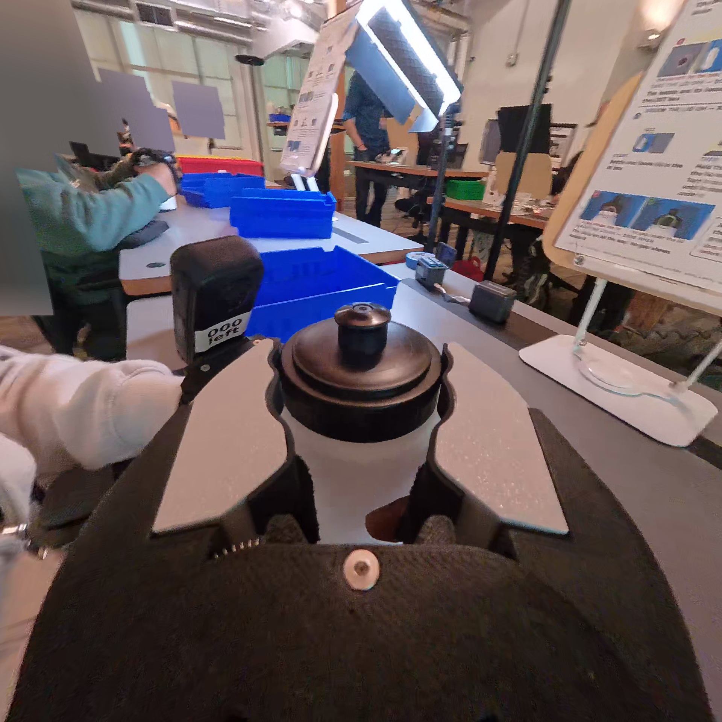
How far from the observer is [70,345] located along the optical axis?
2.949 feet

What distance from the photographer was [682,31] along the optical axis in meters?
0.34

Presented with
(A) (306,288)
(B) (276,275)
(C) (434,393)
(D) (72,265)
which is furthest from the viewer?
(D) (72,265)

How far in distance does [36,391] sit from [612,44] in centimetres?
553.3

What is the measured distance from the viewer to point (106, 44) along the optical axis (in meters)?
4.78

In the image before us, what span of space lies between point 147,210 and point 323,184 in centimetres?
395.7

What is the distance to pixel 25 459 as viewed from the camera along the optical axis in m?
0.20

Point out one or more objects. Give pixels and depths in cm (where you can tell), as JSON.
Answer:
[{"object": "blue bin", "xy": [324, 289]}, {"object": "lid", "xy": [359, 387], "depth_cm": 10.6}, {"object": "green sleeve", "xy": [90, 219], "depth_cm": 65.9}, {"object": "grey table", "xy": [639, 500], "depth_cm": 30.4}, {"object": "white bottle", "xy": [351, 472], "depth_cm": 30.6}]

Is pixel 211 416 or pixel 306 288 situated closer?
pixel 211 416

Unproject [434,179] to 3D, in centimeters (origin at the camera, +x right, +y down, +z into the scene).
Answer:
(57.8, -143.8, 239.6)

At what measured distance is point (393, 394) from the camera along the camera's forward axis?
0.353 ft

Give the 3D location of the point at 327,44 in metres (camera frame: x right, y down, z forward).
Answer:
(-0.106, -1.008, 0.963)

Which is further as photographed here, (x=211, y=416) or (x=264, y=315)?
(x=264, y=315)

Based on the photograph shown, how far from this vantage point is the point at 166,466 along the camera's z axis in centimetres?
7.1

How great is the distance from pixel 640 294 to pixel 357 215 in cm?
274.3

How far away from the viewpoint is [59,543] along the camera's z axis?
0.34 metres

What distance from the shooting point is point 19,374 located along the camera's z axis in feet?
0.91
